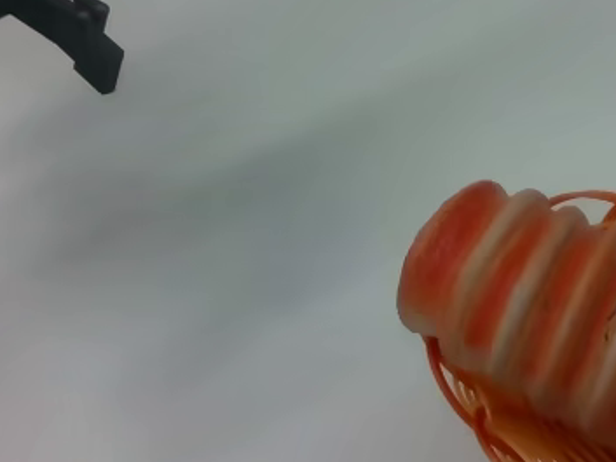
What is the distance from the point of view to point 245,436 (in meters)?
0.389

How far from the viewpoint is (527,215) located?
303 millimetres

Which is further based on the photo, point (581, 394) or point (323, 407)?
point (323, 407)

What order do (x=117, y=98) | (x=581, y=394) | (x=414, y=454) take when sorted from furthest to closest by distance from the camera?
(x=117, y=98), (x=414, y=454), (x=581, y=394)

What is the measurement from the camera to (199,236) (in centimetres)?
48.4

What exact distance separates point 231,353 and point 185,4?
1.014ft

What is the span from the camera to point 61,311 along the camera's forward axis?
1.560 feet

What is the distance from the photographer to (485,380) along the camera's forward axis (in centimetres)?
31.1

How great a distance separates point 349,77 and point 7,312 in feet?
0.656

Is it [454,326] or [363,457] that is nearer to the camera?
[454,326]

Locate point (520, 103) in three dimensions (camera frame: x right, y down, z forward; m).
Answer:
(0.098, -0.059, 0.480)

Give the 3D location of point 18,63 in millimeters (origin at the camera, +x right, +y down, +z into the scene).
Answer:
(-179, -105, 672)

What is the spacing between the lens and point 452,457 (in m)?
0.353

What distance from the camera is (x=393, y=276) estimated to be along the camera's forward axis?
0.424 metres

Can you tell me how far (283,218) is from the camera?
0.474 metres

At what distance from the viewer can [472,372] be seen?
0.313 m

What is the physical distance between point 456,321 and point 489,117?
204 millimetres

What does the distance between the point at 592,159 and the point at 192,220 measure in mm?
184

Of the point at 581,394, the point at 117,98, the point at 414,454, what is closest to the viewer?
the point at 581,394

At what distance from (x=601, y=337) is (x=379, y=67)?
28.3 centimetres

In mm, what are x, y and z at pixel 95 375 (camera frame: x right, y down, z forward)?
(-85, 58, 438)

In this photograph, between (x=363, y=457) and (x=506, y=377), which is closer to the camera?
(x=506, y=377)

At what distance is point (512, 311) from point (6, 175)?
1.187ft
